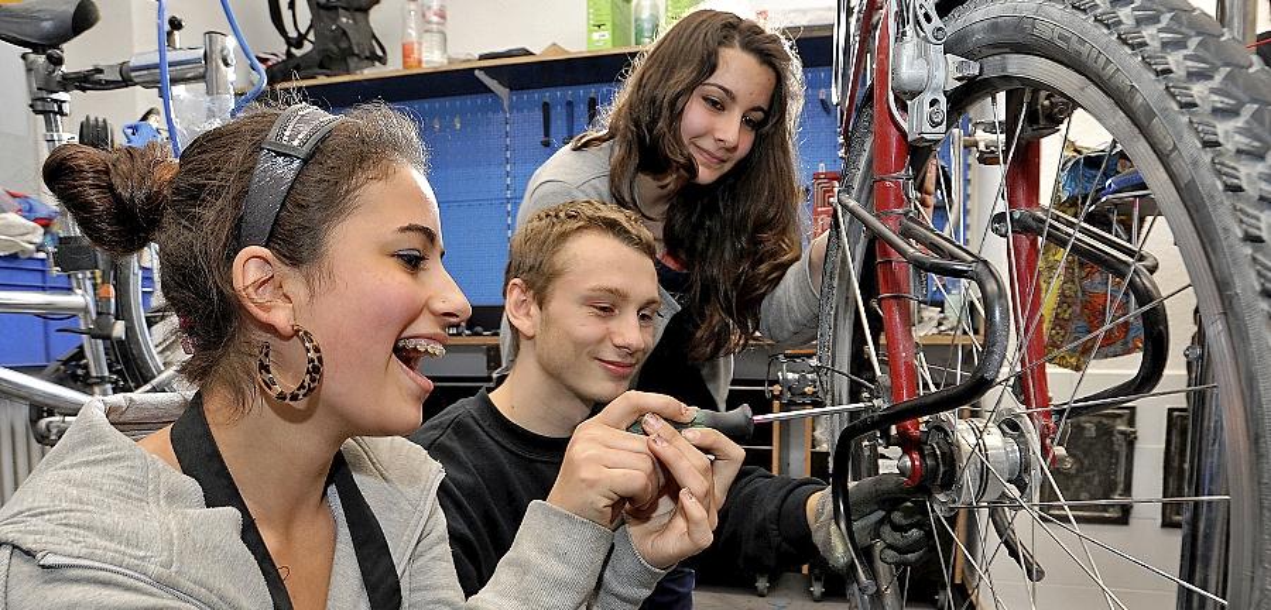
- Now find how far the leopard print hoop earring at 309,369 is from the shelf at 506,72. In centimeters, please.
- 232.4cm
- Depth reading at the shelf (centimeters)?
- 306.0cm
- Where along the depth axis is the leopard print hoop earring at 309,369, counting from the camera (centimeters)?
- 84.6cm
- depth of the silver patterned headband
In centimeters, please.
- 85.3cm
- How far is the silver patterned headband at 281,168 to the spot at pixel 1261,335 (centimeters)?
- 68.3cm
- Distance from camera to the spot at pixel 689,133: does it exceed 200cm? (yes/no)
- no
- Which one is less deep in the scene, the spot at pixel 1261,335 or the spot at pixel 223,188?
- the spot at pixel 1261,335
